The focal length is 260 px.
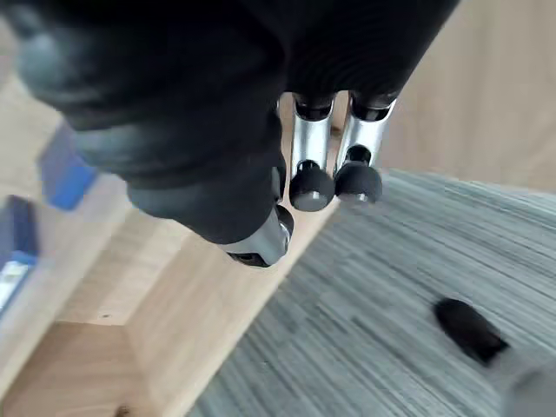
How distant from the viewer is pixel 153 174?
0.054 meters

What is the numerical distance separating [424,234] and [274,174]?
605 millimetres

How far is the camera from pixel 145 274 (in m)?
0.694

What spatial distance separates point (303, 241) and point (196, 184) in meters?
0.648

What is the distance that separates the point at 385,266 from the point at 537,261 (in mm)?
259

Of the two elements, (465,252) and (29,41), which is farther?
(465,252)

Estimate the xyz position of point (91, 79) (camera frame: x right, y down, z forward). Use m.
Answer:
(-0.028, -0.021, 0.040)

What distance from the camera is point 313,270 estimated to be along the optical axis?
694 millimetres

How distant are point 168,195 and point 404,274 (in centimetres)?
61.7

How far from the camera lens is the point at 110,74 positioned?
0.130 ft

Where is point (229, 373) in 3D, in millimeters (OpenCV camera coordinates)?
(-110, 420, 705)

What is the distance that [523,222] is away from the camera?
19.25 inches

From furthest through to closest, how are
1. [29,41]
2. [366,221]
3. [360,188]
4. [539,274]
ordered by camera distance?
[366,221] > [539,274] > [360,188] > [29,41]

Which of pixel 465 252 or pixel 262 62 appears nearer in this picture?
pixel 262 62

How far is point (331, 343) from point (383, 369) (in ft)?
0.382

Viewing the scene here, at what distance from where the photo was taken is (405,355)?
515mm

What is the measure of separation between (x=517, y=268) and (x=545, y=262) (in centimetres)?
4.2

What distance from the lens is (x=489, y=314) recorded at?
467mm

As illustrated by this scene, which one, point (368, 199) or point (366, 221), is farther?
point (366, 221)

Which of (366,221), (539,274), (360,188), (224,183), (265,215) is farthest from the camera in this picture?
(366,221)

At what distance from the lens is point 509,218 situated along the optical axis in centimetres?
50.5

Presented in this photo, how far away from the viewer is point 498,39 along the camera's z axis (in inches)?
10.73

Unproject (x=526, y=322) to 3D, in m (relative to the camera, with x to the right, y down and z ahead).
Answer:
(0.436, 0.178, 0.436)
